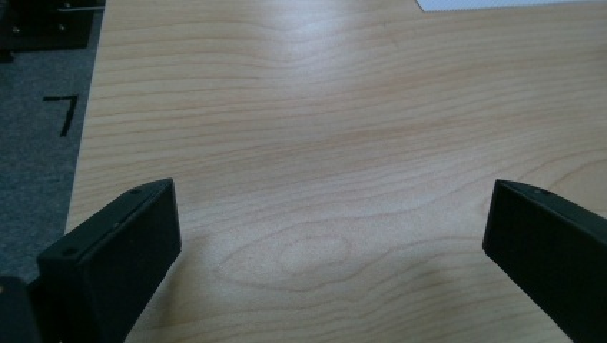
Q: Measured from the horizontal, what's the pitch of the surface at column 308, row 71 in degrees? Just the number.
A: 0
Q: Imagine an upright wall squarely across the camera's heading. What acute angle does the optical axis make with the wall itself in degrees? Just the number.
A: 31
